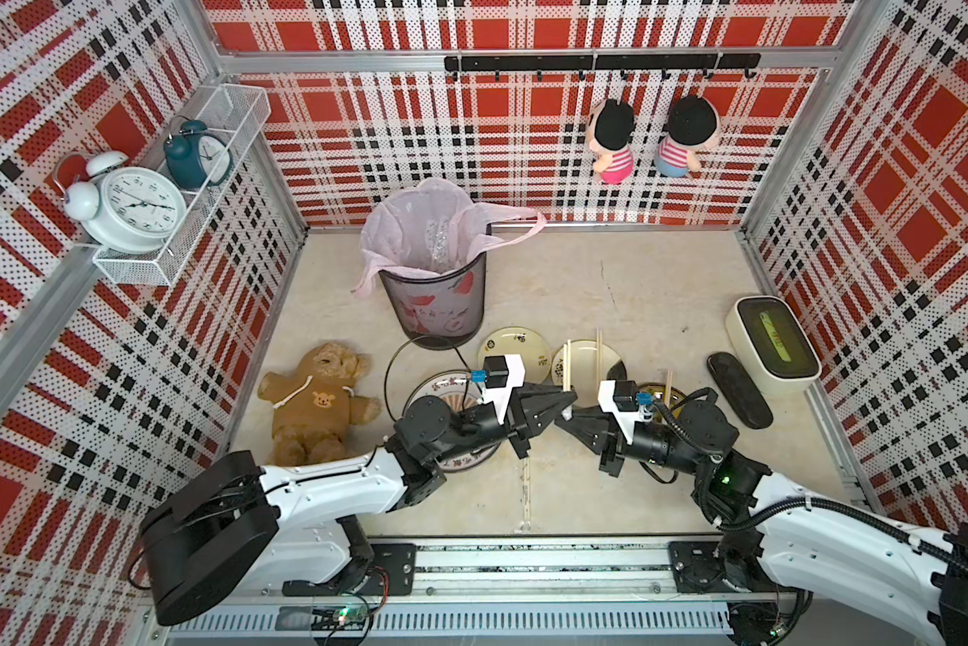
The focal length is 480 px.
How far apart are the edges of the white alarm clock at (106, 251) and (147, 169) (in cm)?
12.3
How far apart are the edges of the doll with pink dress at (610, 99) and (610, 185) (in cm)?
17.6
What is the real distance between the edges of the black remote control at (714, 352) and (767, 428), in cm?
16.4
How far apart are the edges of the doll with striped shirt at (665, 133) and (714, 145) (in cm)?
10.0
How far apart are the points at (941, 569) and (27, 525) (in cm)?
98.0
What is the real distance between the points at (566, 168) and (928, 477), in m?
0.887
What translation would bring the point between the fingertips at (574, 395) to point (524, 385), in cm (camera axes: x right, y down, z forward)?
-6.9, -1.3, -0.4
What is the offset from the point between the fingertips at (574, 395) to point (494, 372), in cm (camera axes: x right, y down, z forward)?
-10.8, -4.7, -8.2
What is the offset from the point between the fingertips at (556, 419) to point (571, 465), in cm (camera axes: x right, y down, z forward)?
4.5, 13.2, 16.0
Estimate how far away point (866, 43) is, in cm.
87.2
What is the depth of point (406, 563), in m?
0.752
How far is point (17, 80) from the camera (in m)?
0.557
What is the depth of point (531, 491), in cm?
82.5
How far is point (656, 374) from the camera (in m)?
0.967
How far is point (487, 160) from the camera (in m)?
1.143
